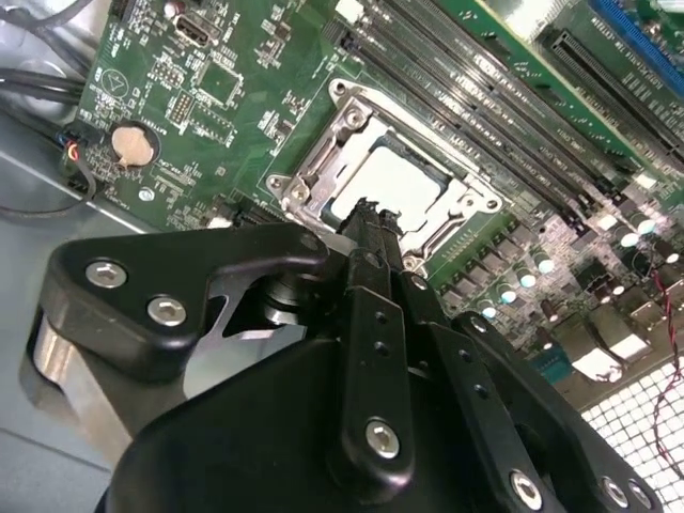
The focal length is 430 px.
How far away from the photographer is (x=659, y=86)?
0.586 ft

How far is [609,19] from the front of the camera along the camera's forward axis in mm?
163

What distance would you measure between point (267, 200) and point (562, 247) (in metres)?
0.16

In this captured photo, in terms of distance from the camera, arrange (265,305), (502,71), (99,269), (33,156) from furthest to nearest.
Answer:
(33,156) > (502,71) > (265,305) > (99,269)

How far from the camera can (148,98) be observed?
19.4 centimetres

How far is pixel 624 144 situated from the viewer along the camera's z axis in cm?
16.1

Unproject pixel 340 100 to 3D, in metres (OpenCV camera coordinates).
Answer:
(0.000, -0.068, 0.188)

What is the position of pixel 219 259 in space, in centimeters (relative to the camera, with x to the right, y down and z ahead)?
(-2.5, 0.1, 8.8)

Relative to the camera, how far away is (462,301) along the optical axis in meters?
0.25

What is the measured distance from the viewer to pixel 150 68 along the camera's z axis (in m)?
0.19

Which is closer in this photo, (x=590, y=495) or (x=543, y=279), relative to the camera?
(x=590, y=495)

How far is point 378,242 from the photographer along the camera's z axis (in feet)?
0.45

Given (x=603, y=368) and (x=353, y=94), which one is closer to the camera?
(x=353, y=94)

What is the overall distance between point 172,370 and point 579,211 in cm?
19.9

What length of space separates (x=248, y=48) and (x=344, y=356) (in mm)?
153

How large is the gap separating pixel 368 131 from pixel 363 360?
5.30 inches

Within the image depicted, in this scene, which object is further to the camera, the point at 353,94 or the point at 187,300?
the point at 353,94

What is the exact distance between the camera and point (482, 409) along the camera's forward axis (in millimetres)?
77

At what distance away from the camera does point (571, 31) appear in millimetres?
170

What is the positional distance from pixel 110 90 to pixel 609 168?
235 millimetres

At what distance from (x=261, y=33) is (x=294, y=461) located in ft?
0.56

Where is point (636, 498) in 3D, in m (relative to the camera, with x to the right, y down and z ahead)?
(0.055, 0.045, 0.077)

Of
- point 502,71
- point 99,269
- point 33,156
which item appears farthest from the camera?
point 33,156
